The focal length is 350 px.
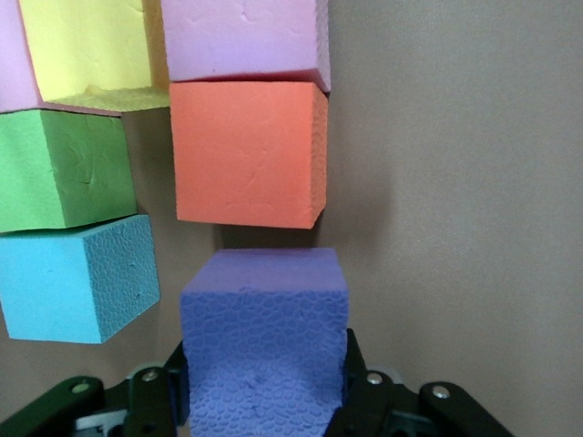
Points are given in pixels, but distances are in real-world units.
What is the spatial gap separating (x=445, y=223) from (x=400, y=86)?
77 mm

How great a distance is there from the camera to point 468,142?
181 millimetres

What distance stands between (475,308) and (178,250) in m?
0.182

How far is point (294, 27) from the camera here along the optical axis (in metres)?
0.133

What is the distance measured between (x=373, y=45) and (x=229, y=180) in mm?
105

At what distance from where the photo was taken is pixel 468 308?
7.82 inches

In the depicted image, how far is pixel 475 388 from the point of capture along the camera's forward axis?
0.681 feet

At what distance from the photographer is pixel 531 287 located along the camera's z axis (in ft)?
0.622

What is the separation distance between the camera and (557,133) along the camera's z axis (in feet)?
0.566

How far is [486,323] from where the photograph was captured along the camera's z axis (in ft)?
0.651

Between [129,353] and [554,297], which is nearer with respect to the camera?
[554,297]

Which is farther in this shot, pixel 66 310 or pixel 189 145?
pixel 66 310

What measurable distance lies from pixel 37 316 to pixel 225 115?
0.150m

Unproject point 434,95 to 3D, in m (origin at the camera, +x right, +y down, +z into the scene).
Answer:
(0.072, -0.065, 0.180)

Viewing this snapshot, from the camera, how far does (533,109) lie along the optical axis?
173 mm

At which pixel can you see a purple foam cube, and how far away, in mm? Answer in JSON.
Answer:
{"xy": [264, 350], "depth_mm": 125}

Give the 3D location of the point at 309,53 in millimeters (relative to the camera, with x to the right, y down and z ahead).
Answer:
(6, -65, 134)
